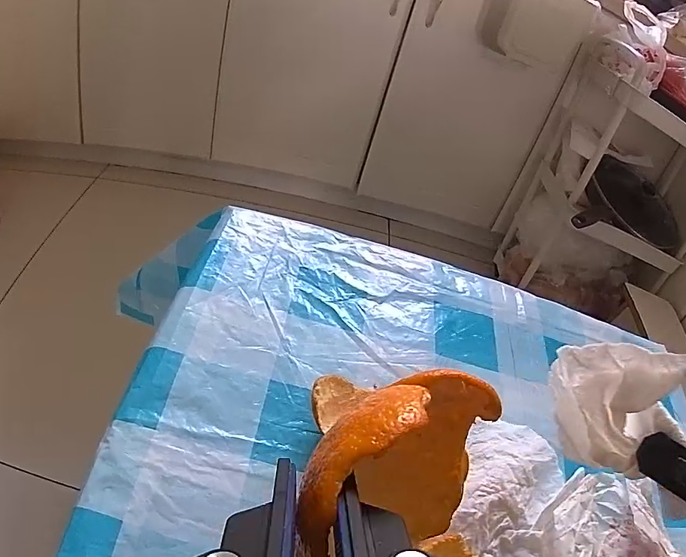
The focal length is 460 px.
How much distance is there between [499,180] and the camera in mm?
1086

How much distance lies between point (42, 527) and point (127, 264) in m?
0.563

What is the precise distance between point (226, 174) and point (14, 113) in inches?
25.51

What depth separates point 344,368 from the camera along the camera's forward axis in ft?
0.999

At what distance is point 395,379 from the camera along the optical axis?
309 mm

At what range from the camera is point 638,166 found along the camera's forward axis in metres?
0.937

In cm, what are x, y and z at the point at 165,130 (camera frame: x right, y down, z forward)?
(-43.3, -38.6, 106.4)

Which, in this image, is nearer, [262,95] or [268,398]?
[268,398]

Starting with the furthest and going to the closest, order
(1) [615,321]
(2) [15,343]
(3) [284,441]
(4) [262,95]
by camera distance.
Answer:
(4) [262,95]
(1) [615,321]
(2) [15,343]
(3) [284,441]

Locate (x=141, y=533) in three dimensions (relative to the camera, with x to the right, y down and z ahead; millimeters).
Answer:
(-101, 125, 191)

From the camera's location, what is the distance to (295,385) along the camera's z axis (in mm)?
284

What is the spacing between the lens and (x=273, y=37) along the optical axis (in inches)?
35.49

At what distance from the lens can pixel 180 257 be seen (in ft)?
1.554

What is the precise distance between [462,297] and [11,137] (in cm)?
129.7

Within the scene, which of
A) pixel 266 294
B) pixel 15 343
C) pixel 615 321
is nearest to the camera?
pixel 266 294

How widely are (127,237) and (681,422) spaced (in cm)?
104.8

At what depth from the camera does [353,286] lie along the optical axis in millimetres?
364

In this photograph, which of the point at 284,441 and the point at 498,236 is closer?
the point at 284,441

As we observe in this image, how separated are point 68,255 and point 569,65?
1.174 m

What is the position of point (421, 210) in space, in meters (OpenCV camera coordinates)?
(0.202, -0.179, 1.176)

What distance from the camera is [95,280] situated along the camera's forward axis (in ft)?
2.796

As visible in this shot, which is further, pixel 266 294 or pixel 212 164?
pixel 212 164

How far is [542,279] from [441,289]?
694 millimetres
